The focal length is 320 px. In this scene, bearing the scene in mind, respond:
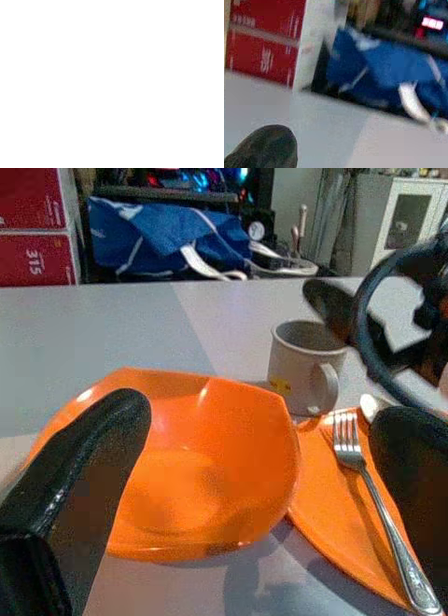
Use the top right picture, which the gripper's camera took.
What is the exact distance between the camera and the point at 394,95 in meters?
0.702

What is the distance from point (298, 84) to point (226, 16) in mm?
192

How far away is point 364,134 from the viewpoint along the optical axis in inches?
20.62

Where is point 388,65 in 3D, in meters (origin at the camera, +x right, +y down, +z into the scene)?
(0.117, -0.040, 0.710)

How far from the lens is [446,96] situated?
0.714 meters

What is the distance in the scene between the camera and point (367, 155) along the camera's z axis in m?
0.450

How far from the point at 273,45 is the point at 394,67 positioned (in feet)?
0.847

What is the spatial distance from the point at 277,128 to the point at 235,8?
0.643 metres

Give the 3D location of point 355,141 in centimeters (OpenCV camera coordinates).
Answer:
(3.0, 8.8, 49.1)

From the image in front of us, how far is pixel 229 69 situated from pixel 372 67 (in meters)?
0.302

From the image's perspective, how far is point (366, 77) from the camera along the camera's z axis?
2.371 ft

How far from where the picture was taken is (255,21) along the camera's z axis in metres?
0.683

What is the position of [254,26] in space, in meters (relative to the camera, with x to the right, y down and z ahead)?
(-0.160, -0.113, 0.684)

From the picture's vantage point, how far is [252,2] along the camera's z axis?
679mm

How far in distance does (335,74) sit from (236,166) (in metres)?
0.692

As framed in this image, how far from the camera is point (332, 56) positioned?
767 mm

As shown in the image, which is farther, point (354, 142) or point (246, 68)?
point (246, 68)

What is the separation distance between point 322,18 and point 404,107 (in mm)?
271

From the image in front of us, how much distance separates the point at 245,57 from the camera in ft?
2.297
